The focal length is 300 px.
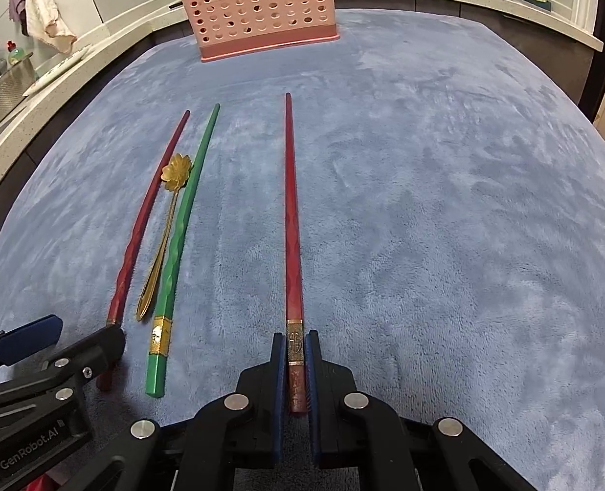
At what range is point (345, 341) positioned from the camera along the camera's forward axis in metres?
0.123

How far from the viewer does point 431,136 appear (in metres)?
0.189

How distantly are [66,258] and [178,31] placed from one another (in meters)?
0.739

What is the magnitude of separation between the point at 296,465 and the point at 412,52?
0.386 m

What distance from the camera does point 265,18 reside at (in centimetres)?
29.4

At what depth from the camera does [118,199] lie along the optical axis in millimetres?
202

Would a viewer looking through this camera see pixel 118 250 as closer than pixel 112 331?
No

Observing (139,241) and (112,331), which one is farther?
(139,241)

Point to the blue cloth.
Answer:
[466,233]

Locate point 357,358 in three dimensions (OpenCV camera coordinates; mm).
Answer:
(23, 47, 117)

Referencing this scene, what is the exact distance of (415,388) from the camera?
0.106 m

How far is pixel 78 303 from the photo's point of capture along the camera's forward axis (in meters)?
0.154

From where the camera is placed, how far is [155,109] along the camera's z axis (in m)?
0.280

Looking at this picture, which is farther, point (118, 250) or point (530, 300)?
point (118, 250)

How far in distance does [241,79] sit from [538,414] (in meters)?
0.354

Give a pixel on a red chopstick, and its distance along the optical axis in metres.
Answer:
(293, 233), 0.156 metres

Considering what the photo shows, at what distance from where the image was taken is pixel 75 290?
0.160 metres

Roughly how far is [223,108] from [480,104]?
0.227 m

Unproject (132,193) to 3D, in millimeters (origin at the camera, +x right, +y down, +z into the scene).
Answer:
(-128, -41, 202)
